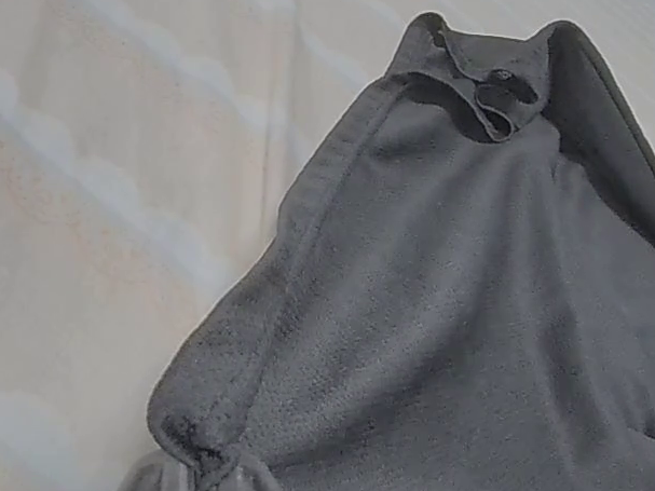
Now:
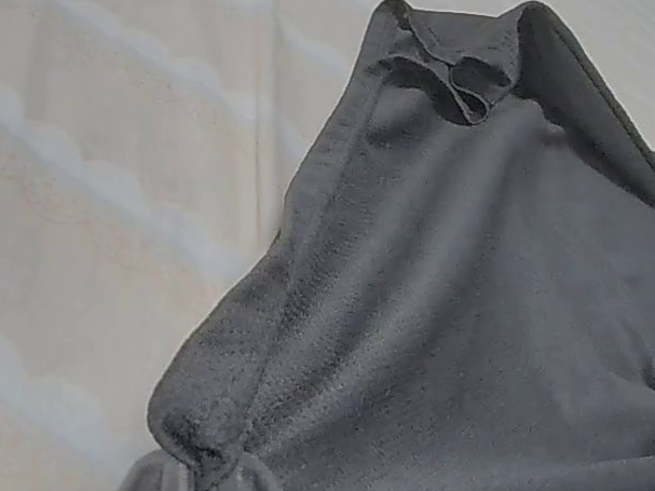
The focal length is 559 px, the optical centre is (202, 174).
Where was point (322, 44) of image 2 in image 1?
[341, 55]
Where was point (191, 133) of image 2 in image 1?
[196, 136]
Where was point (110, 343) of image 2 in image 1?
[88, 360]
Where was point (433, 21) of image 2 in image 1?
[464, 41]
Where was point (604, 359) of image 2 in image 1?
[611, 415]
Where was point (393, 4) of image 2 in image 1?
[429, 20]
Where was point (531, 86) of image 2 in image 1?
[558, 113]
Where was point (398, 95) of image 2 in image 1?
[413, 110]
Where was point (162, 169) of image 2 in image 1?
[161, 173]
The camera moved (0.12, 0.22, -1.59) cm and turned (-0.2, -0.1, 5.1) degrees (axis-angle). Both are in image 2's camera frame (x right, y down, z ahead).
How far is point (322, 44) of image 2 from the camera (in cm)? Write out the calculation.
In image 1: (341, 55)
Lens distortion: small
With the camera's turn undone = (341, 55) rotated by (0.2, 0.1, -5.1) degrees = (331, 41)
Parallax in x = 331 - 322 = 9 px, too small to triangulate
Depth by eye ~ 30.1 cm
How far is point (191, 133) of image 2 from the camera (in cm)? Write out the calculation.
In image 1: (196, 136)
Lens distortion: small
With the camera's turn undone = (196, 136) rotated by (0.2, 0.1, -5.1) degrees = (194, 135)
Parallax in x = 194 - 191 = 3 px, too small to triangulate
Depth by eye ~ 23.0 cm
